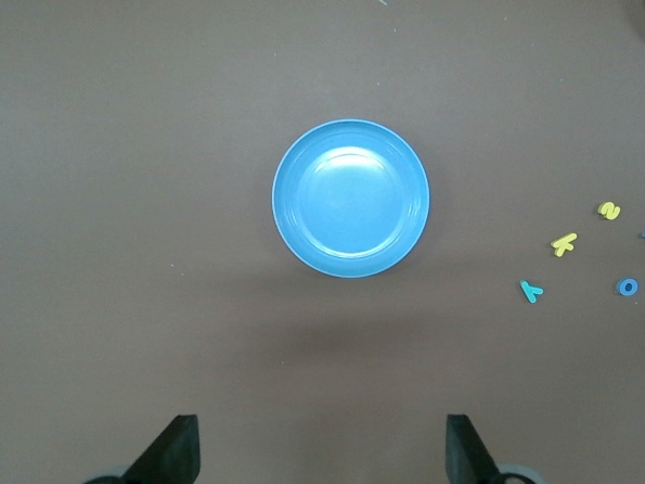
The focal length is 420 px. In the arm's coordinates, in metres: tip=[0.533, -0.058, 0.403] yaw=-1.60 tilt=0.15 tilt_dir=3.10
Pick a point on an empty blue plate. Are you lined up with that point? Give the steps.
Empty blue plate: pixel (349, 196)
Spot straight below the gripper: (342, 242)
Error right in the picture ≈ 0.010 m
Error up in the picture ≈ 0.058 m
Picture right, in the arm's axes = (cos(yaw), sin(yaw)) = (cos(-1.60), sin(-1.60)) = (-0.029, -1.000)
Picture up, in the arm's axes = (-sin(yaw), cos(yaw)) = (1.000, -0.029)
Move = error right * picture right + error up * picture up = 0.010 * (-0.029, -1.000) + 0.058 * (1.000, -0.029) = (0.058, -0.012) m
New position = tip + move = (0.533, -0.058) + (0.058, -0.012) = (0.591, -0.070) m
Length of the move = sqrt(0.058^2 + (-0.012)^2) = 0.059 m
Lined up (within 0.02 m)? 0.059 >= 0.02, so no
